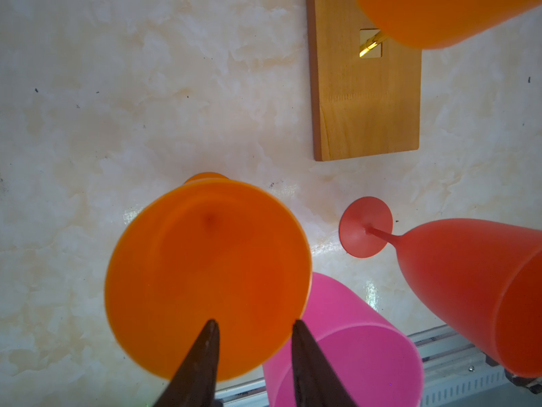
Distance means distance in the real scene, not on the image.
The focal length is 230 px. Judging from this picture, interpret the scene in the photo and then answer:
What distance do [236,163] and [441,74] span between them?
10.56 inches

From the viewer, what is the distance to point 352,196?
29.0cm

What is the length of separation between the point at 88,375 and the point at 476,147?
547mm

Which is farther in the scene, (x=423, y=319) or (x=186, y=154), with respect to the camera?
(x=423, y=319)

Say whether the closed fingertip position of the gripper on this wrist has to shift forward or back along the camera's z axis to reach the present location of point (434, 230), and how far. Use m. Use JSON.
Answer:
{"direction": "forward", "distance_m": 0.096}

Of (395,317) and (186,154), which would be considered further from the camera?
(395,317)

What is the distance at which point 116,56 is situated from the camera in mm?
205

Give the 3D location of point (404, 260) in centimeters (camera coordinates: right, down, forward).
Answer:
(11.3, 4.6, 20.5)

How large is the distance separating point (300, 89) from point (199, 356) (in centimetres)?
25.0

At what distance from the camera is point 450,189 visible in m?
0.323

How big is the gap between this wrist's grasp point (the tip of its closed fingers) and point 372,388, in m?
0.108

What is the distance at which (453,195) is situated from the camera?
0.327 meters

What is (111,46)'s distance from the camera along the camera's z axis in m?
0.203

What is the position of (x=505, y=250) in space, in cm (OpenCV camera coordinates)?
(13.4, 2.5, 14.2)

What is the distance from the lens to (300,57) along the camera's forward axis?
24.7 centimetres

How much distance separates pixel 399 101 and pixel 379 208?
0.384 feet

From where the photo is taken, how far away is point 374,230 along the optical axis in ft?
0.934

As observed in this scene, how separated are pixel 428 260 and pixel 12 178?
370 millimetres

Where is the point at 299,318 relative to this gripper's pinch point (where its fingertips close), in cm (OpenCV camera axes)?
(2.0, -0.3, 0.8)

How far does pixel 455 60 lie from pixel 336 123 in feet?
0.587

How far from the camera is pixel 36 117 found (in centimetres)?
19.6

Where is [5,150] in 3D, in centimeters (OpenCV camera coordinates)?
(-25.0, -4.6, 19.4)

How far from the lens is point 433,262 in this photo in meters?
0.174

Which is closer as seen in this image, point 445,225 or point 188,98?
point 445,225

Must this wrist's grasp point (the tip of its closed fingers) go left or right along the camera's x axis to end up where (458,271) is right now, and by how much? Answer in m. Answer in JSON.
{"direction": "right", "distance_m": 0.127}

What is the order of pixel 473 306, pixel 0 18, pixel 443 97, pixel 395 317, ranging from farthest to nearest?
pixel 395 317 > pixel 443 97 > pixel 0 18 > pixel 473 306

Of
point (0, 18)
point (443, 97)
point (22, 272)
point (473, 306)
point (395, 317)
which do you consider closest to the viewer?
point (473, 306)
